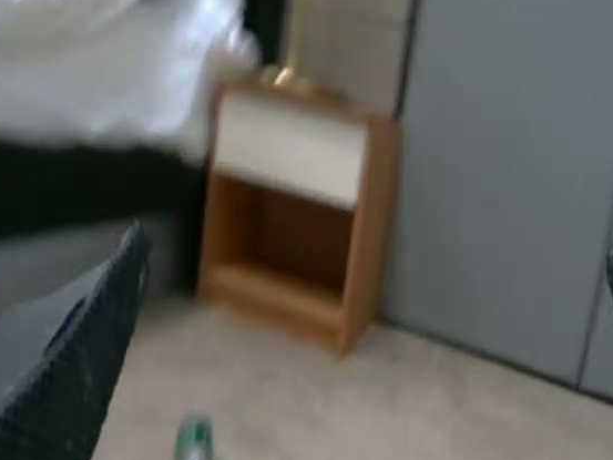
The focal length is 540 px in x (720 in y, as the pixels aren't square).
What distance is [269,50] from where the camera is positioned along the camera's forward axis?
1517mm

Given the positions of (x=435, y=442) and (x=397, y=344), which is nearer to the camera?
(x=435, y=442)

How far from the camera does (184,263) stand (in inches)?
53.88

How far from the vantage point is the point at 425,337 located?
1468mm

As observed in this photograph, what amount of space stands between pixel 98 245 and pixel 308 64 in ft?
2.282

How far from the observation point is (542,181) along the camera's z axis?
1.320m

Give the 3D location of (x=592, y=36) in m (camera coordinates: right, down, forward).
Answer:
(0.677, -0.345, 1.249)

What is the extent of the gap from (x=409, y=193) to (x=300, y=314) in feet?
1.319

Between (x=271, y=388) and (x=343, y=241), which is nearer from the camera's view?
(x=271, y=388)

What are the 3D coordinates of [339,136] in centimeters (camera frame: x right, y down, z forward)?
(7.3, -14.8, 116.8)

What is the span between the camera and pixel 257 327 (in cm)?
130.4

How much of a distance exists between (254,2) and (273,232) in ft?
1.541

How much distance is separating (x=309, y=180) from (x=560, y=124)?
0.629 m

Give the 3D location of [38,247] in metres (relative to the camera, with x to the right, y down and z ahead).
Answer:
(-0.442, 0.023, 0.916)

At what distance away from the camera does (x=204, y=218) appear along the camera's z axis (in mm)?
1321

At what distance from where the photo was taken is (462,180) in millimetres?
1393

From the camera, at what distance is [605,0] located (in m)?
1.233

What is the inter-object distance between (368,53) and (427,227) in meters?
0.379

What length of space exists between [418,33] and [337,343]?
63.4cm

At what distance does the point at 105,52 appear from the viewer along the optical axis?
0.977m
